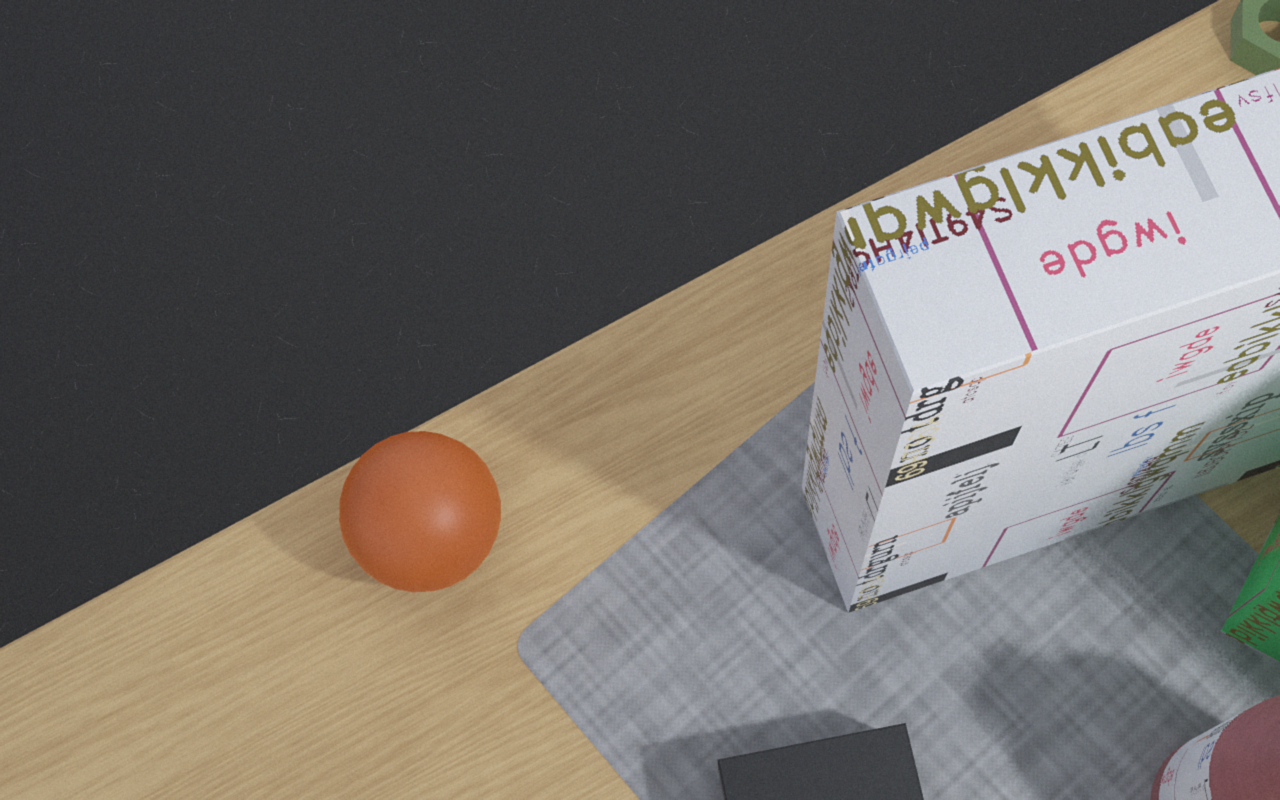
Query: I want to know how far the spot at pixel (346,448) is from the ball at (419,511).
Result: Estimated: 37.0 in.
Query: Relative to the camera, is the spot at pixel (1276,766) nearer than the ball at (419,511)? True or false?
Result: true
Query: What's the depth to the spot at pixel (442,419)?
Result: The spot at pixel (442,419) sits about 28.9 in away.
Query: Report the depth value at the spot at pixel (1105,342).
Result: It's about 17.8 in away.
